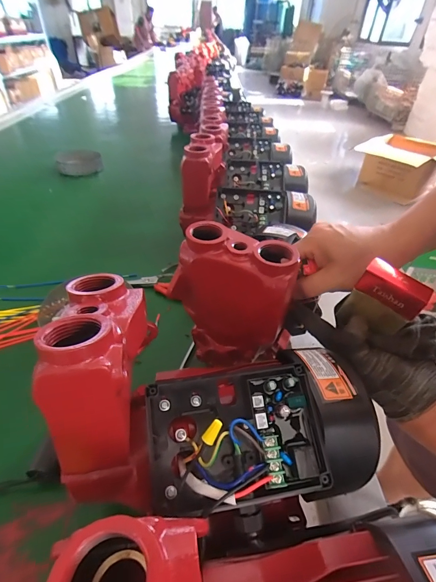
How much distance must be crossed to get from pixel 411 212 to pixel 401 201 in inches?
94.31

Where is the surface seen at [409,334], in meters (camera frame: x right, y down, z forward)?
(0.191, 0.044, 0.310)

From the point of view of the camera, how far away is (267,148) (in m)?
0.764

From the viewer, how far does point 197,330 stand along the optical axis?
1.201 ft

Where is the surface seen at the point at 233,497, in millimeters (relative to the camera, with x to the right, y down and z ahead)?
(10, 135, 203)

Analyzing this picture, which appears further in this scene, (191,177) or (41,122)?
(41,122)

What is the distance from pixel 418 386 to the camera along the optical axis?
0.295 metres

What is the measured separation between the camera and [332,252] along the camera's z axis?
0.325 m

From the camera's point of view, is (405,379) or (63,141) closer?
(405,379)

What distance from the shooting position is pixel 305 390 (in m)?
0.241

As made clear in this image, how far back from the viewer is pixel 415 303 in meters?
0.265

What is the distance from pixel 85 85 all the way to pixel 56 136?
127.1cm

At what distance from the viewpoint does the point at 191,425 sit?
0.769 ft

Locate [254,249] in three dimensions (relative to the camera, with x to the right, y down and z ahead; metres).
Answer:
(0.034, -0.039, 0.290)

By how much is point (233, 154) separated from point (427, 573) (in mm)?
793

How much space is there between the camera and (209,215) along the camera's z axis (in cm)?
57.1

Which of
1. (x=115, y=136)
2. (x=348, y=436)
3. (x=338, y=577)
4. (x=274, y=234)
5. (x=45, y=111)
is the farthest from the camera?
(x=45, y=111)

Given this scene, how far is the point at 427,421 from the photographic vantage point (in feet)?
0.939

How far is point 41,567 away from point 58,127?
1502mm

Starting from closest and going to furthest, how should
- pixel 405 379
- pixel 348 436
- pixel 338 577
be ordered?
pixel 338 577
pixel 348 436
pixel 405 379

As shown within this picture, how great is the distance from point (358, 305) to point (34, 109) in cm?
177.5

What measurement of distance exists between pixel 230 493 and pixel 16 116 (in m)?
1.797

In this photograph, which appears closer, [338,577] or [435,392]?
[338,577]
